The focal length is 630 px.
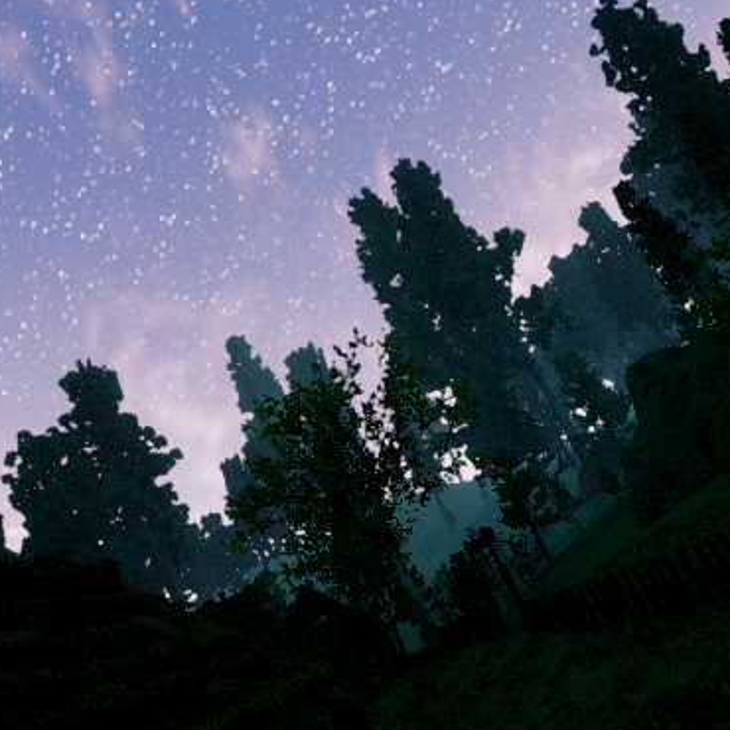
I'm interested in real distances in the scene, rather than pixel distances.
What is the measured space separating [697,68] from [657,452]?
50.2 metres

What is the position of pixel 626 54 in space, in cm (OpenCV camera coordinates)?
(3089, -3644, 7128)

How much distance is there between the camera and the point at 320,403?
30120 mm

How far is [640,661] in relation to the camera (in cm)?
1274

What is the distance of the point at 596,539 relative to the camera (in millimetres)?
51330

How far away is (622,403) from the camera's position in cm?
7605

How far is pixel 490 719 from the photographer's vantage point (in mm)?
16985

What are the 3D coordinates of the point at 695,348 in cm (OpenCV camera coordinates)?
(2818, -137, 5100)

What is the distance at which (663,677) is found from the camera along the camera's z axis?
11623mm

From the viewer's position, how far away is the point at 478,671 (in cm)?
2076

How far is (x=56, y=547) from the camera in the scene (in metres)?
81.9

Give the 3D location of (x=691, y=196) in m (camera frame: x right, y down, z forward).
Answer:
(38.70, -19.84, 70.88)

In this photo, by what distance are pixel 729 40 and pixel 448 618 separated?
6118cm

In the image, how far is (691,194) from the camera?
220 feet

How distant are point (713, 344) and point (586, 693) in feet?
144
